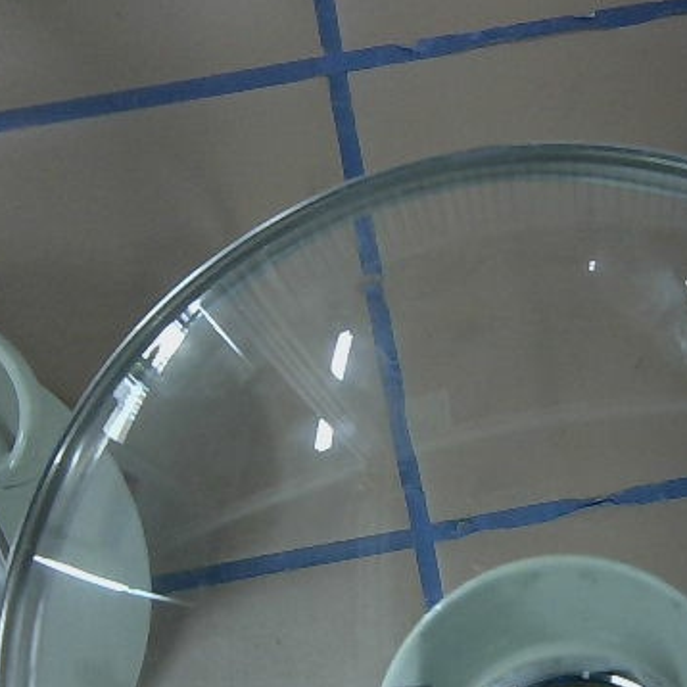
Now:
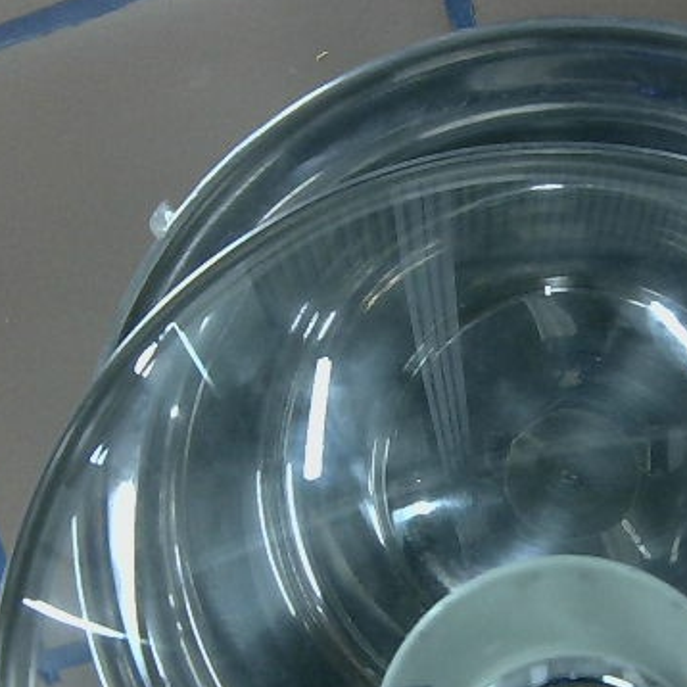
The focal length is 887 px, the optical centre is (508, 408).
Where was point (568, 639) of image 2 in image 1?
moved
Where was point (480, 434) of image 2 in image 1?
out of view
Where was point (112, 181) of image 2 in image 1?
out of view
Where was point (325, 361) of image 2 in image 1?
out of view
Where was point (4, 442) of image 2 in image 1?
out of view
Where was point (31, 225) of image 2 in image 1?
out of view
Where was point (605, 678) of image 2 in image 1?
moved
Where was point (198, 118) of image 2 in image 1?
out of view
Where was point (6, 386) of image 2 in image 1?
out of view
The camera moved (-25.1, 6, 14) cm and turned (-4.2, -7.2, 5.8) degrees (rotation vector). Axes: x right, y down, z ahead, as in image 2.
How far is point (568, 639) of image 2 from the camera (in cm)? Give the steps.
Same point in image 1: it moved, so can't triangulate
Depth ≈ 15.3 cm
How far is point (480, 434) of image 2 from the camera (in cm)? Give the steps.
Same point in image 1: out of view, so can't triangulate
Depth ≈ 27.3 cm
